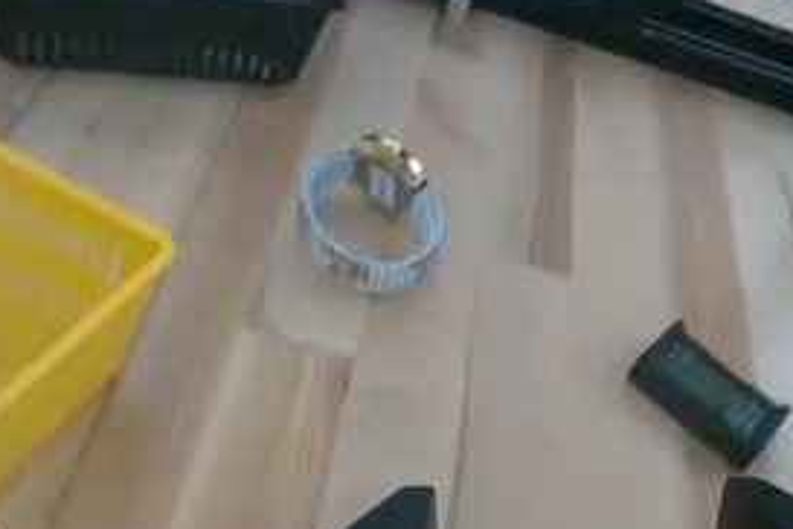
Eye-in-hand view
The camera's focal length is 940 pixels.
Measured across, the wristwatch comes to 57 mm.
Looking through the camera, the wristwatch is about 399 mm away.
